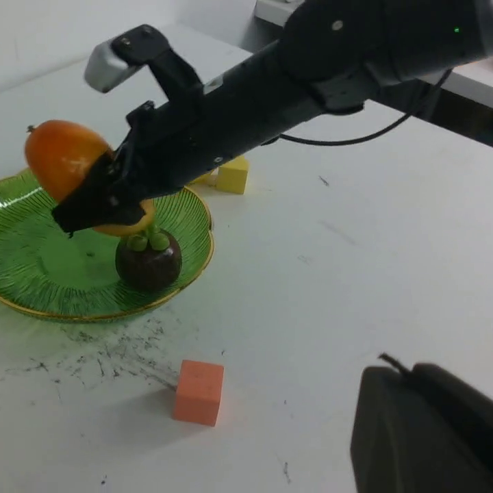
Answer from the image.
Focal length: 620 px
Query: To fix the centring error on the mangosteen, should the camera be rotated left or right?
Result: Left.
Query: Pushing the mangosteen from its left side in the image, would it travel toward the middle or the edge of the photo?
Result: The middle.
